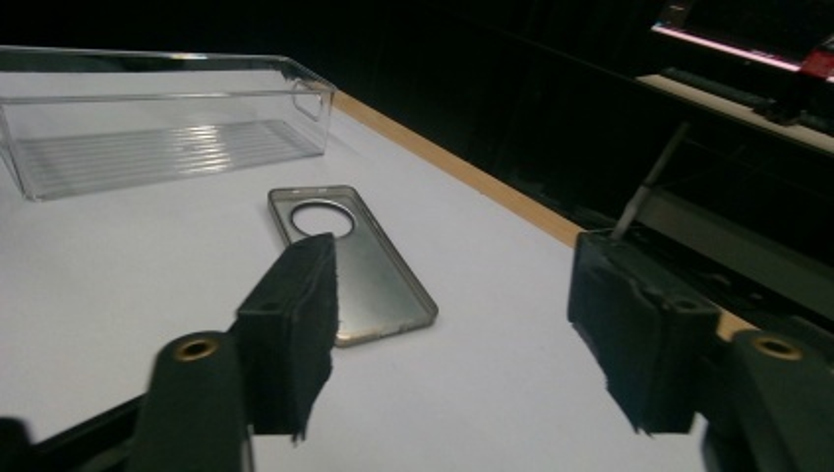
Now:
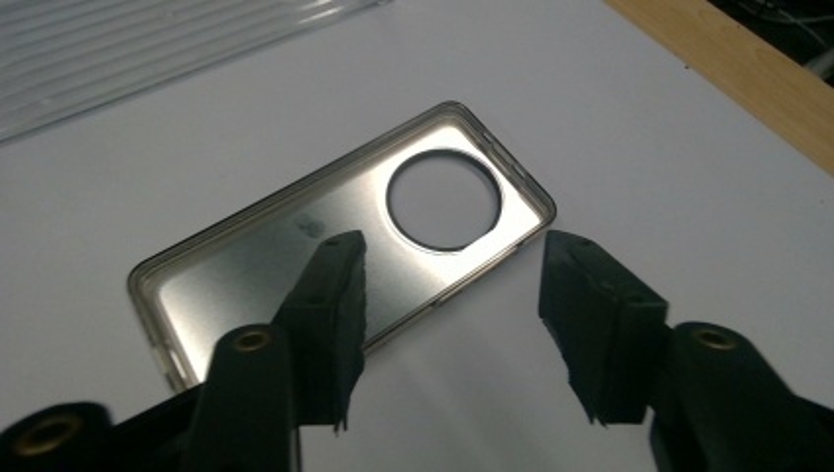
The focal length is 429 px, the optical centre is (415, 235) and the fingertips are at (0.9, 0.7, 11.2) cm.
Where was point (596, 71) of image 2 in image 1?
[440, 194]
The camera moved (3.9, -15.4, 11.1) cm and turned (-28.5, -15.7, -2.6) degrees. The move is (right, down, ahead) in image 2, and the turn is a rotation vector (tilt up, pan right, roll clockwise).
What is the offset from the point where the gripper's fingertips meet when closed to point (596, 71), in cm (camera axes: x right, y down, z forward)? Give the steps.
Same point in image 1: (440, 194)
Lens distortion: small
Corrected for the turn = (440, 194) rotated by (28.5, 15.7, 2.6) degrees = (593, -62)
Parallax in y = -62 − 71 = -133 px
Pixels from centre = -62 − 235 = -297 px
Depth = (focal length × move down − pixels from centre × move ahead) ÷ parallax = (429 × (-15.4) − (-297) × 11.1) ÷ (-133) = (-6606.6 − (-3296.7)) ÷ (-133) = -3309.9 ÷ (-133) = 24.9 cm
Right of the camera = (x − centre x) × depth ÷ focal length = (596 − 415) × 24.9 ÷ 429 = 10.5 cm
Down from the camera = (y − centre y) × depth ÷ focal length = (71 − 235) × 24.9 ÷ 429 = -9.5 cm
From the fingertips = (right, down, depth) − fingertips = (10.5, -9.5, 24.9) − (0.9, 0.7, 11.2) = (9.6, -10.2, 13.7) cm
Would the fingertips close on that exact spot? no
